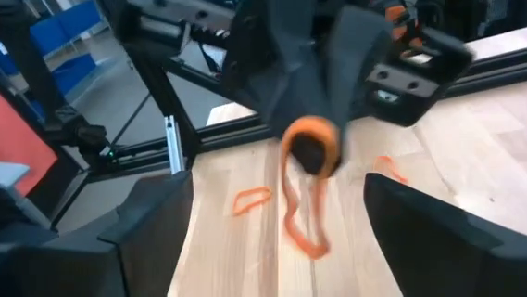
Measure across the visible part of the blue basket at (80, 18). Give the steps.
Physical size ~ 29.8 cm
Edges: (74, 7), (85, 30)
Size in the image = sqrt((85 - 74)**2 + (30 - 7)**2) = 25 px
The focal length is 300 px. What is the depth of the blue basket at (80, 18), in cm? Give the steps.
Distance from the camera = focal length * physical size / size in the image = 300 * 29.8 / 25 = 357.6 cm
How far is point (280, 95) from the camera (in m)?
0.12
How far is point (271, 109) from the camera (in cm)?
12.4
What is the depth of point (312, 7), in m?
0.13
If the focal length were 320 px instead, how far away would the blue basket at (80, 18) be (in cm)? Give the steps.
Distance from the camera = focal length * physical size / size in the image = 320 * 29.8 / 25 = 381.4 cm
